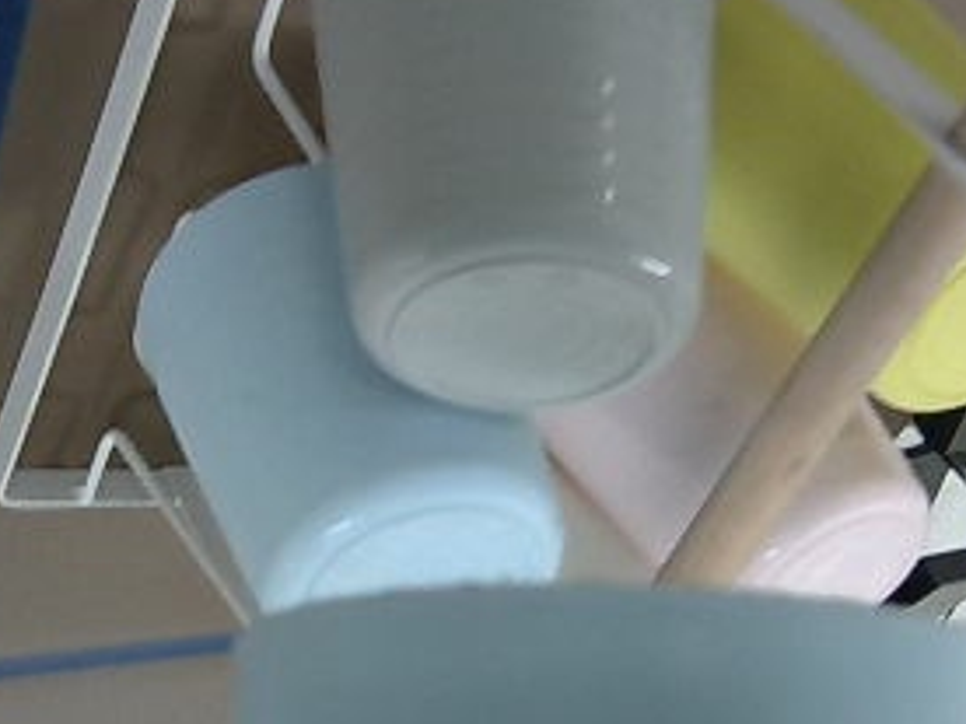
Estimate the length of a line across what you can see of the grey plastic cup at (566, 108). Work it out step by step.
Real span ≈ 6.7 cm
Opposite edges: (323, 108), (708, 108)
Span in pixels = 708 - 323 = 385 px
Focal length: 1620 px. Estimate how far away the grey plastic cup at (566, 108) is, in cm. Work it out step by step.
Distance = focal length * real span / span in pixels = 1620 * 6.7 / 385 = 28.2 cm
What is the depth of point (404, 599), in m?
0.11
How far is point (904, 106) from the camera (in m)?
0.27
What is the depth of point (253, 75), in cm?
39.7
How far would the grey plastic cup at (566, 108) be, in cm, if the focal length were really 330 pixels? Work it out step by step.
Distance = focal length * real span / span in pixels = 330 * 6.7 / 385 = 5.7 cm
